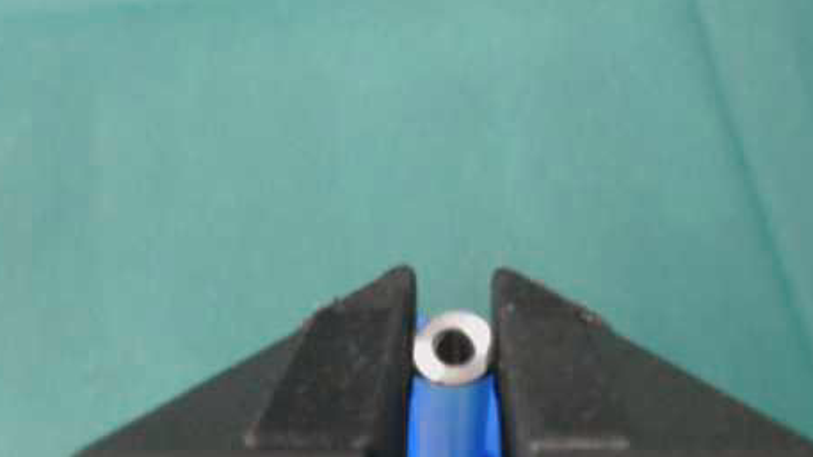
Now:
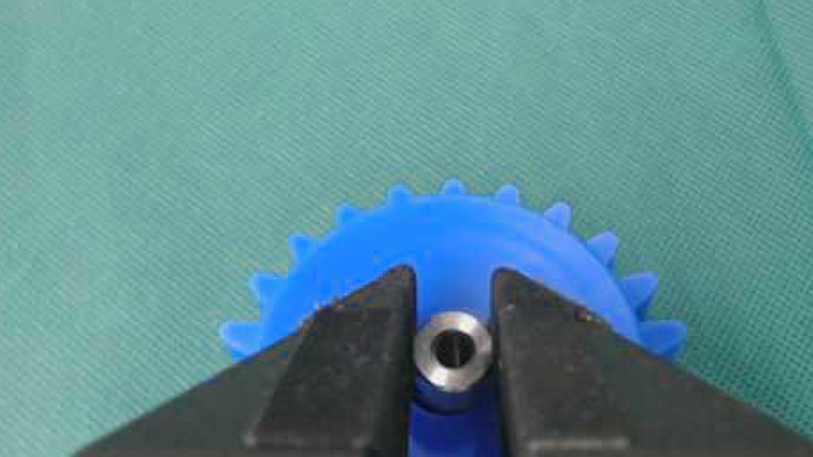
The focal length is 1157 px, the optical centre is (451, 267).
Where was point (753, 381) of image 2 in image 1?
out of view
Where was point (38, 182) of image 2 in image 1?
[110, 307]
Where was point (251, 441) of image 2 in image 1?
on the gripper
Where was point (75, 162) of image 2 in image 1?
[143, 290]
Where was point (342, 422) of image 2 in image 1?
on the gripper
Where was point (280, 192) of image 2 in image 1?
hidden
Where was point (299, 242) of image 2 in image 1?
hidden
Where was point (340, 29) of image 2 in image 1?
[373, 170]
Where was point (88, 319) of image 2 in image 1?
hidden
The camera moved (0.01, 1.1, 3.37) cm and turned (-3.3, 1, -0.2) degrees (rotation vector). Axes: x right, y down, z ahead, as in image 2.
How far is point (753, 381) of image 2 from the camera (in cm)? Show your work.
Same point in image 1: out of view, so can't triangulate
Estimated depth ≈ 21.5 cm
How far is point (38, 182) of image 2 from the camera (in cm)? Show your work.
Same point in image 1: (110, 307)
Lens distortion: small
Without the rotation = (110, 307) rotated by (3.3, -1, 0.2) degrees = (88, 239)
Shift in y = 239 - 182 = 57 px
Pixels from centre = 239 - 267 = -28 px
Depth = (focal length × move down - pixels from centre × move ahead) / shift = (1157 × 1.1 - (-28) × 3.37) / 57 = (1272.7 - (-94.36)) / 57 = 1367.06 / 57 = 24.0 cm
